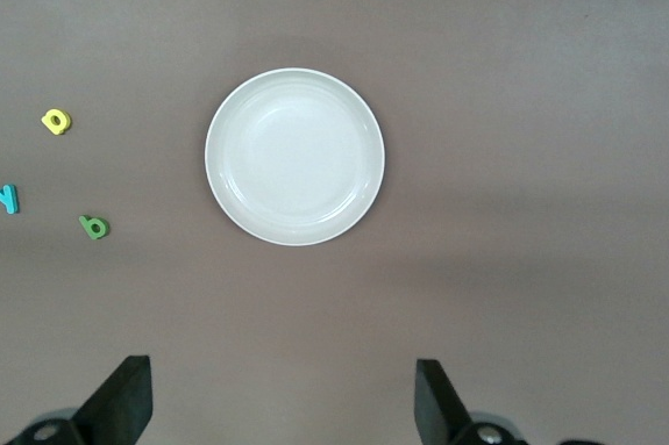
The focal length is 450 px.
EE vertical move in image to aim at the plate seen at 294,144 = Up.
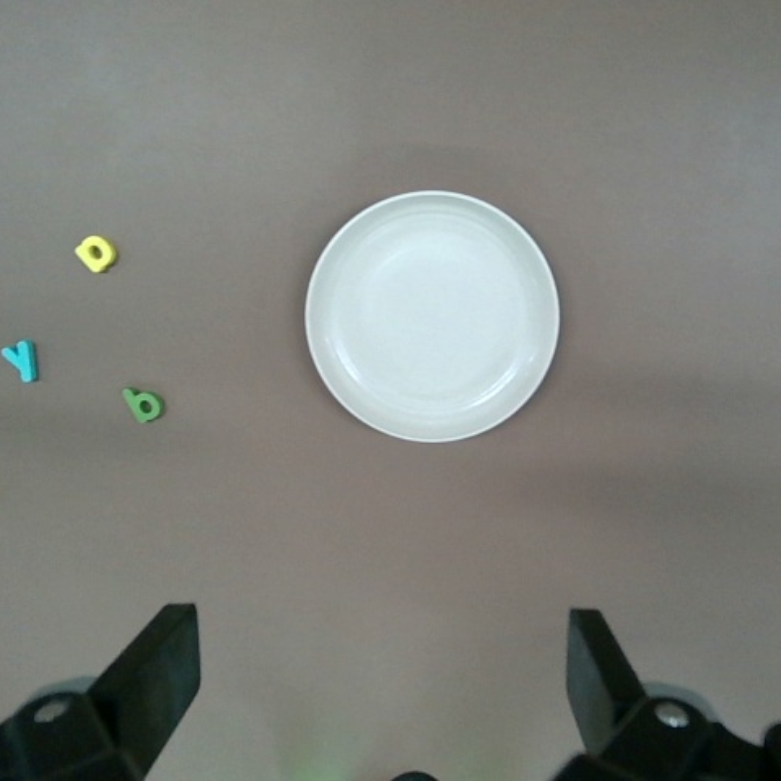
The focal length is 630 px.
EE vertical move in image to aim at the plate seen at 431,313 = Up.
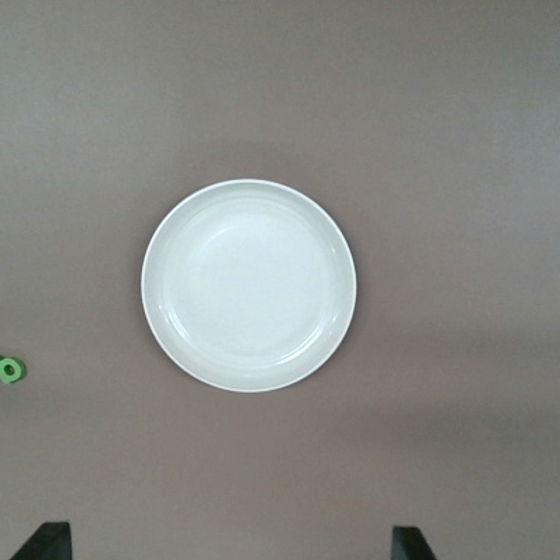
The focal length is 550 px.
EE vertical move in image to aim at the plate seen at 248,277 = Up.
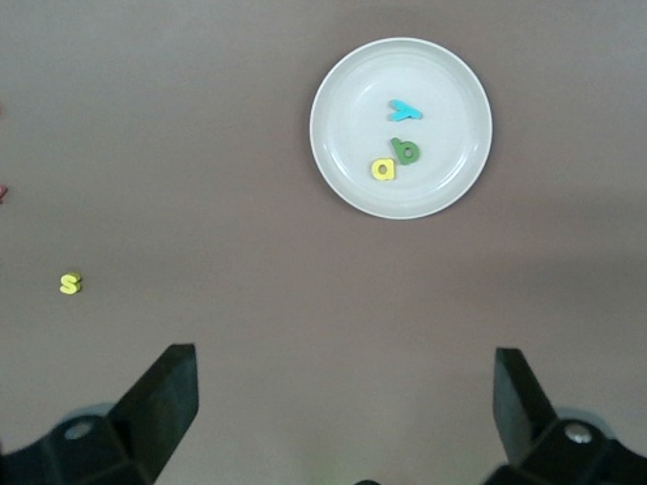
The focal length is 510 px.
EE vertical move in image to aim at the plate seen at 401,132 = Up.
